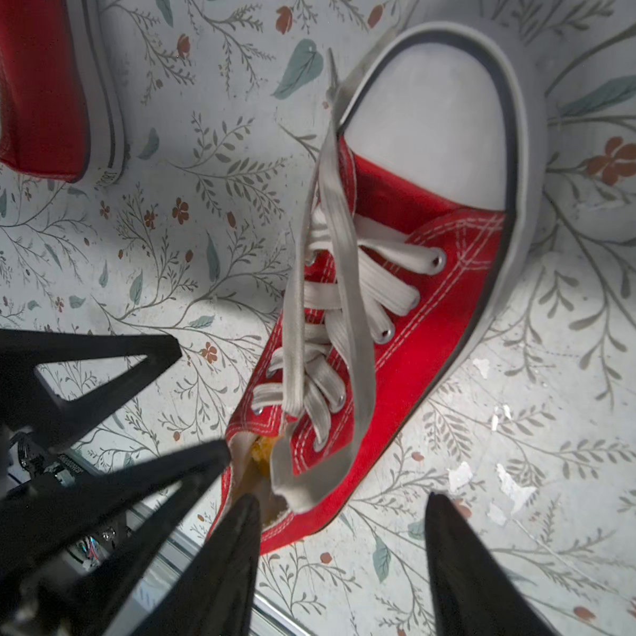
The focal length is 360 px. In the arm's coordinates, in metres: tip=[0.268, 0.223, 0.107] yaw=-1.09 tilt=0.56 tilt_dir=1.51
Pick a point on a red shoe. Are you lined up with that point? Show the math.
Red shoe: at (31, 45)
Spot straight below the gripper: (440, 387)
Error right in the picture ≈ -0.243 m
Error up in the picture ≈ 0.174 m
Picture right, in the arm's axes = (cos(yaw), sin(yaw)) = (cos(-1.09), sin(-1.09)) = (0.462, -0.887)
Picture up, in the arm's axes = (-sin(yaw), cos(yaw)) = (0.887, 0.462)
Move = error right × picture right + error up × picture up = -0.243 × (0.462, -0.887) + 0.174 × (0.887, 0.462) = (0.042, 0.296) m
Goal = tip + move = (0.268, 0.223) + (0.042, 0.296) = (0.310, 0.519) m
Distance to move = √(0.042² + 0.296²) = 0.299 m
Lined up (within 0.02 m)? 0.299 ≥ 0.02, so no
